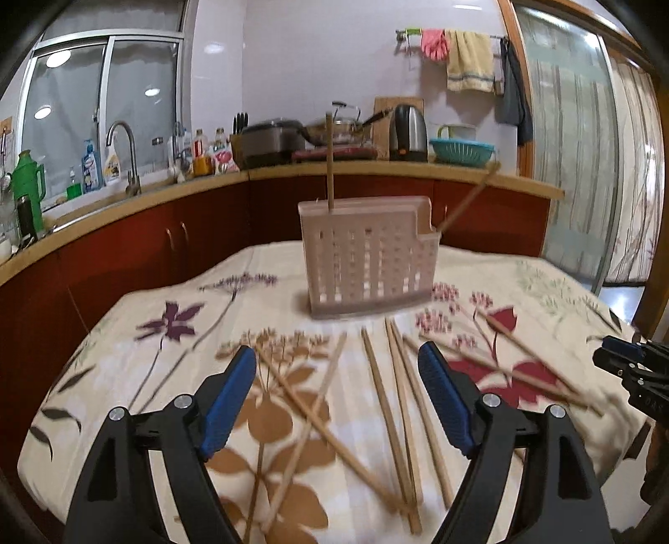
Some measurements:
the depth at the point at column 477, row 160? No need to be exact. 82 centimetres
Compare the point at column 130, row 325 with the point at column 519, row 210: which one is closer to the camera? the point at column 130, row 325
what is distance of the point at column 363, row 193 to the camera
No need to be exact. 79 centimetres
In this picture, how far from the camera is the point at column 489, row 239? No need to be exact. 68 centimetres
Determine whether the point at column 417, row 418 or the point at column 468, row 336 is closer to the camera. the point at column 417, row 418
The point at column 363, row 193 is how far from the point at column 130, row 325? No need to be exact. 73 centimetres
